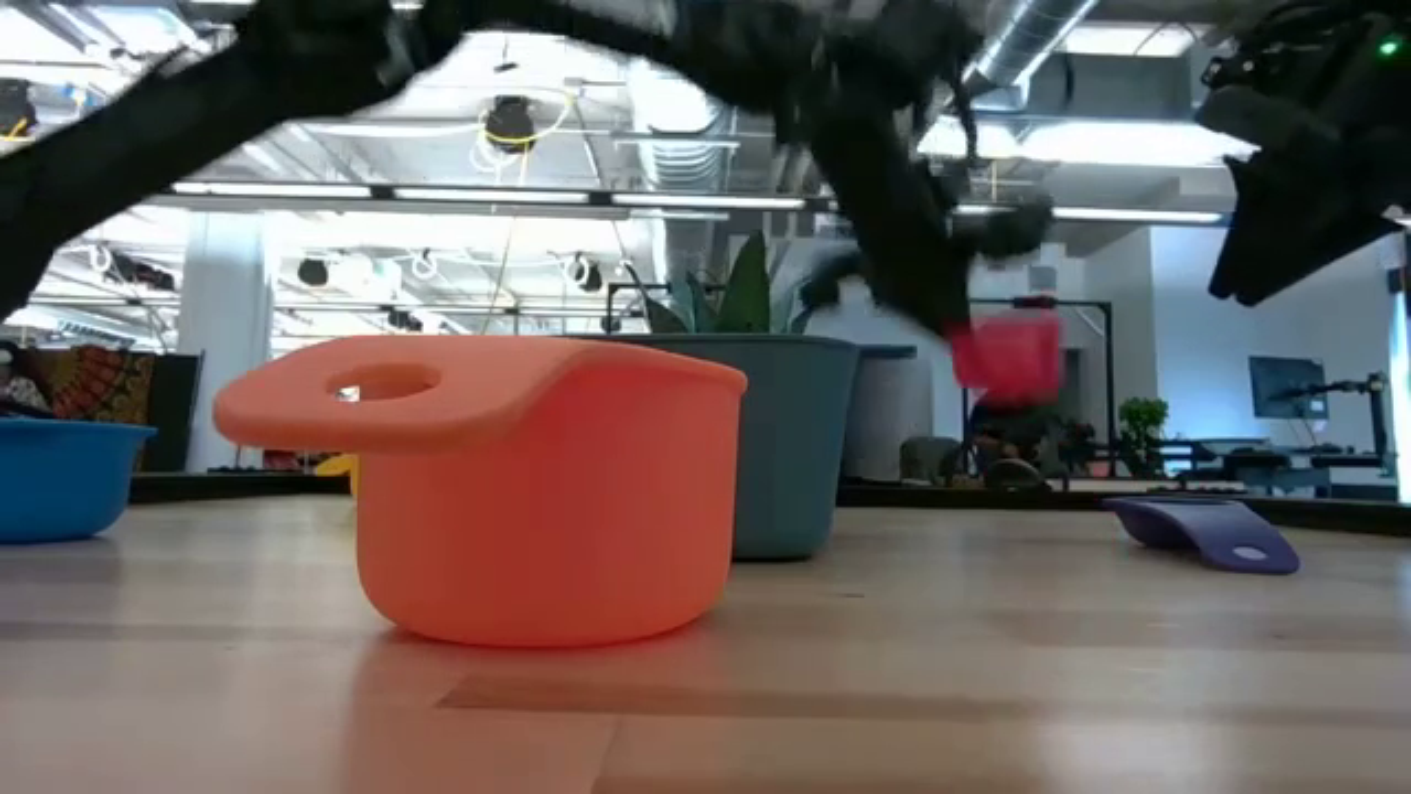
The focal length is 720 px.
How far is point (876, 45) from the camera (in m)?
0.454
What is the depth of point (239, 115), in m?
0.403
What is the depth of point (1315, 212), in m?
0.363
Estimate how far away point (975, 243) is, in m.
0.449
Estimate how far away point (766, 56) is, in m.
0.429
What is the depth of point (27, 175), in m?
0.374
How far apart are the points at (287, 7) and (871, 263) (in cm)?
37.8
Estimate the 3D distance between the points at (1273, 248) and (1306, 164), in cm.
7.1
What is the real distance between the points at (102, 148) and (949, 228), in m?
0.493
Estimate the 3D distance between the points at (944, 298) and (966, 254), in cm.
3.3
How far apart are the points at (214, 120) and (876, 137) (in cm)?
37.9
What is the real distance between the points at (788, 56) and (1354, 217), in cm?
32.9
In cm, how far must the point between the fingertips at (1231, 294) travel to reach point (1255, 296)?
1.7
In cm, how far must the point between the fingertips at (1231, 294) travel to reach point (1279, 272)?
2.7
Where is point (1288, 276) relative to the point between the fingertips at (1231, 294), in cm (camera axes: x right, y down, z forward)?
2.6, -0.9, -1.1
